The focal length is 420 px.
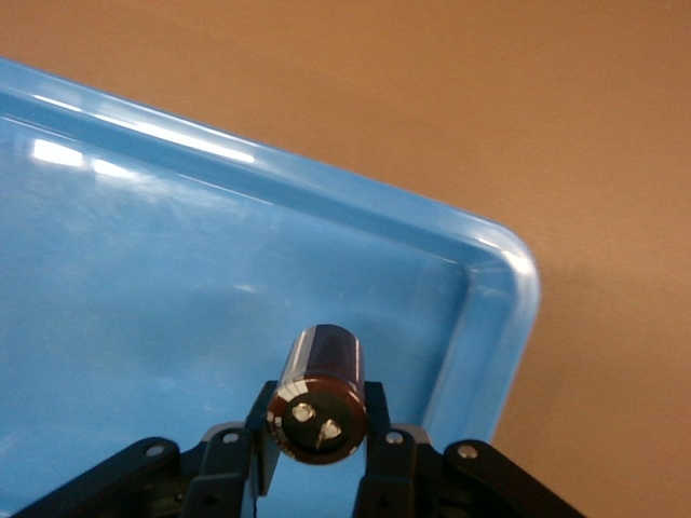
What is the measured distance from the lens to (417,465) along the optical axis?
0.11m

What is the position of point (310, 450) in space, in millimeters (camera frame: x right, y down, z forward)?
(-12, 56, 125)

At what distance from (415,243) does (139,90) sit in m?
0.16

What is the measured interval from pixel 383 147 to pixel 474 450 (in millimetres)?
156

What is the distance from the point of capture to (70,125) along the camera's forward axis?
187 millimetres

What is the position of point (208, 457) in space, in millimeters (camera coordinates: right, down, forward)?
(-36, 50, 108)

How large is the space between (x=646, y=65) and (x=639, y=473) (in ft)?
0.78

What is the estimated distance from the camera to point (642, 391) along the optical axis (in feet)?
0.81

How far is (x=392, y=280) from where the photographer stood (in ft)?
0.74

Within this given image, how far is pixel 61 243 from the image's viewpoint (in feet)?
0.69

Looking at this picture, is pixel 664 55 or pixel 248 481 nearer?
pixel 248 481

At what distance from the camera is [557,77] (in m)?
0.22

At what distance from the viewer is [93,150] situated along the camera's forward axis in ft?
0.67

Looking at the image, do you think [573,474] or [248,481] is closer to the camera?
[248,481]

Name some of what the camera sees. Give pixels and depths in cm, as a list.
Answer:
- tray floor (163, 280): 21.6 cm
- capacitor (324, 368): 12.8 cm

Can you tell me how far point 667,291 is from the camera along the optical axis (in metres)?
0.24

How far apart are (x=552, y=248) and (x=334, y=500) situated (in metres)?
0.19

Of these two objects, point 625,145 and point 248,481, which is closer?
point 248,481
